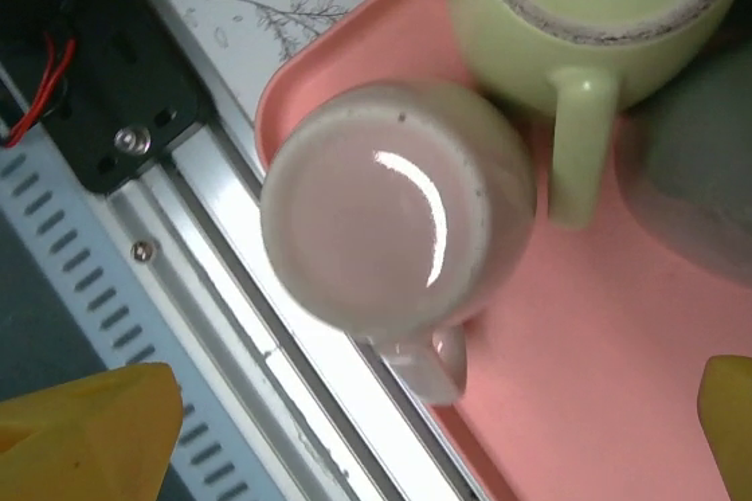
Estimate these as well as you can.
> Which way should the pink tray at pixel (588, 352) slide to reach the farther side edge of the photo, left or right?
Left
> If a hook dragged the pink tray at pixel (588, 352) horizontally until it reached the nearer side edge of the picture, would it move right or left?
Right
